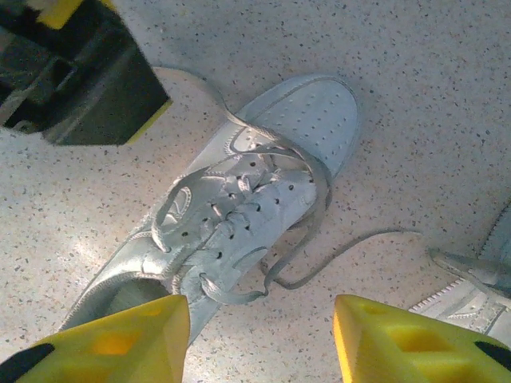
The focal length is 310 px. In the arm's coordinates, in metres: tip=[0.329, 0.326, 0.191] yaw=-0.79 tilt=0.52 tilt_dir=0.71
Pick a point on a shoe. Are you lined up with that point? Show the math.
Shoe: at (258, 183)
Spot straight below the gripper: (254, 263)
Error right in the picture ≈ 0.003 m
Error up in the picture ≈ 0.049 m
Picture right, in the arm's axes = (cos(yaw), sin(yaw)) = (cos(-0.79), sin(-0.79)) = (0.704, -0.710)
Picture up, in the arm's axes = (-sin(yaw), cos(yaw)) = (0.710, 0.704)
Move = error right × picture right + error up × picture up = 0.003 × (0.704, -0.710) + 0.049 × (0.710, 0.704) = (0.037, 0.032) m
Target = tip + move = (0.329, 0.326) + (0.037, 0.032) = (0.366, 0.358) m
Distance to move = √(0.037² + 0.032²) = 0.049 m
Lined up (within 0.02 m)? 0.049 ≥ 0.02, so no
